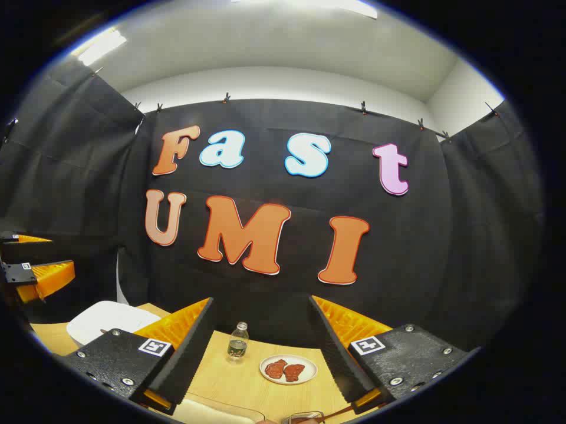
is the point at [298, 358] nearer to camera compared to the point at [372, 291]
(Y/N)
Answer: Y
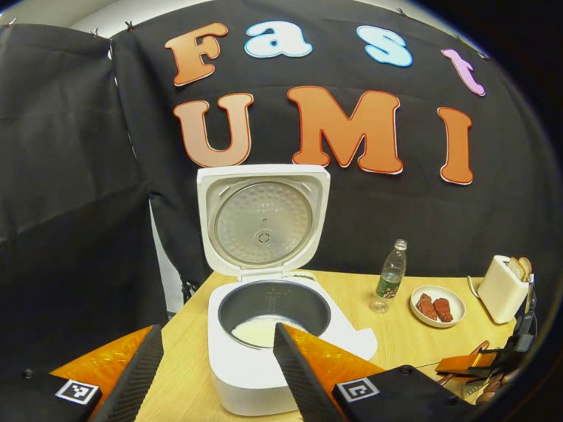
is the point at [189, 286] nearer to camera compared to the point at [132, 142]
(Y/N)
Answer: N
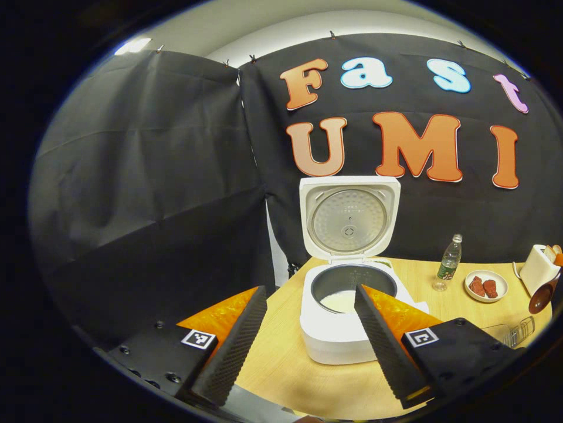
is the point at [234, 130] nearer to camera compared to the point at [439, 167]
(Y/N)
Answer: N
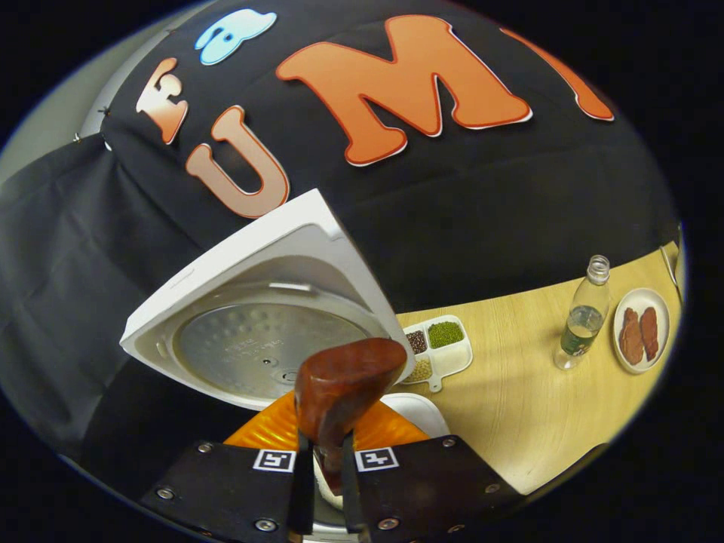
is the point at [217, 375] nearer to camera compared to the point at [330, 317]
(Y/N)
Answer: N
